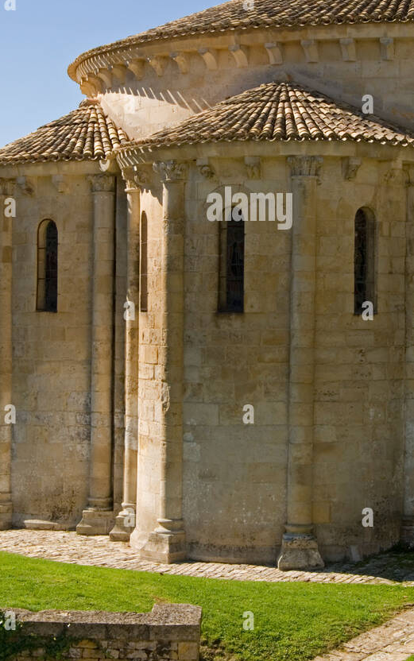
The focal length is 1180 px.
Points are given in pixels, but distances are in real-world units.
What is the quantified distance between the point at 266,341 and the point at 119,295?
4.41 m

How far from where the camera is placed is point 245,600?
1673 centimetres

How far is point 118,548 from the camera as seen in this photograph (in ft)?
69.0

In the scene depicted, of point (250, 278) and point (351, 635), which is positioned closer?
point (351, 635)

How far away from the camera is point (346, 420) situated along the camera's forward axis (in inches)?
754

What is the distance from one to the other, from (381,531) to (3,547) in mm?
6778

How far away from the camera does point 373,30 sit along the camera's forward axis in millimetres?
19536

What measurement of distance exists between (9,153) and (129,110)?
2525mm

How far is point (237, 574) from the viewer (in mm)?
18659

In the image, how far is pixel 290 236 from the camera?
18.8 meters

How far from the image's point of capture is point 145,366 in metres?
20.5

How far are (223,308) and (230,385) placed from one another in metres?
1.30

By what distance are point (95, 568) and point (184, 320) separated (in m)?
4.21

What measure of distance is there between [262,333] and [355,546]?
377 cm

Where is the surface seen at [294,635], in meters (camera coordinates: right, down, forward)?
(1.15, 3.99, 15.75)

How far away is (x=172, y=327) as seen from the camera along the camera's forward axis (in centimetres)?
1967

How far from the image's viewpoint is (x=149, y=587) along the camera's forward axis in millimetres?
17527

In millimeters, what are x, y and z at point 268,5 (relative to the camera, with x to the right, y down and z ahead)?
(1123, -5997, 21394)

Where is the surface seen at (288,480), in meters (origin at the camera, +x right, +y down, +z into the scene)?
(1.30, 2.37, 18.94)

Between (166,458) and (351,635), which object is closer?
(351,635)

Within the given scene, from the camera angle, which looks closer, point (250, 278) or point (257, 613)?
point (257, 613)
